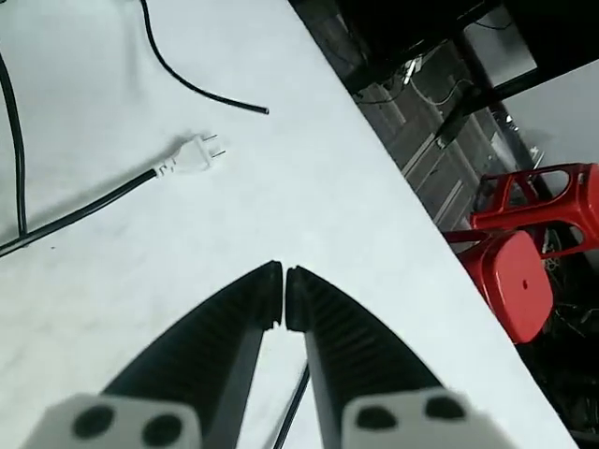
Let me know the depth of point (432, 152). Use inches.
73.0

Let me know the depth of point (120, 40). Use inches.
11.3

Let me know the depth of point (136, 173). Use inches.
10.8

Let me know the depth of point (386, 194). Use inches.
16.2

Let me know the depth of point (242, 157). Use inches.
12.8

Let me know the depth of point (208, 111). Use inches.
12.4

